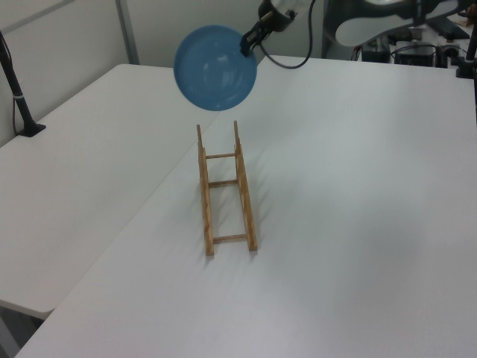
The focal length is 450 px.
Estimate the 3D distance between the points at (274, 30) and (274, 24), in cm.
1.9
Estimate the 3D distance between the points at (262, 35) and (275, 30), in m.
0.044
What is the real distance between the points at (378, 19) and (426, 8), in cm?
8.0
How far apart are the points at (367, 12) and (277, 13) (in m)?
0.200
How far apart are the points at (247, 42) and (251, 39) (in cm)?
1.4
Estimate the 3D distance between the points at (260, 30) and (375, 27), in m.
0.257
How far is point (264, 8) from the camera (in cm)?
93.5
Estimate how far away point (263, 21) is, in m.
0.949
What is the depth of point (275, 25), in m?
0.945
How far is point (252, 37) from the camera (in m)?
0.972
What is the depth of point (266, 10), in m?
0.931
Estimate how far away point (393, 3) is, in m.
0.787
